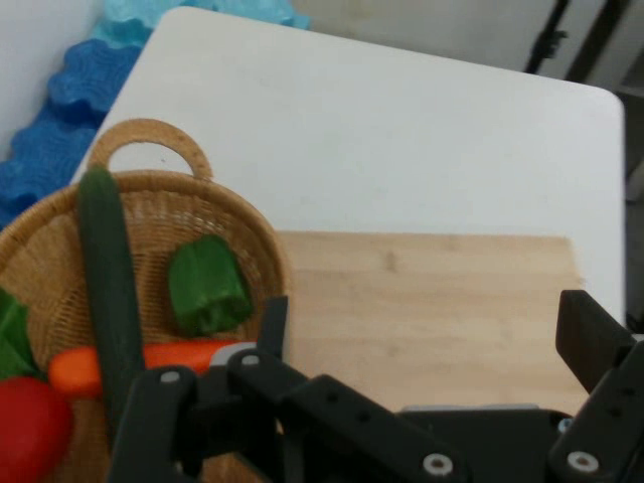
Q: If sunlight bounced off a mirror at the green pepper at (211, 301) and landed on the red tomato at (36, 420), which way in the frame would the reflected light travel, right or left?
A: left
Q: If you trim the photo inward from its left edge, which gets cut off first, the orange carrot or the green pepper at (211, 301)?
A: the orange carrot
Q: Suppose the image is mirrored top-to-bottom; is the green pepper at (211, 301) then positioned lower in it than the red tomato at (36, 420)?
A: yes
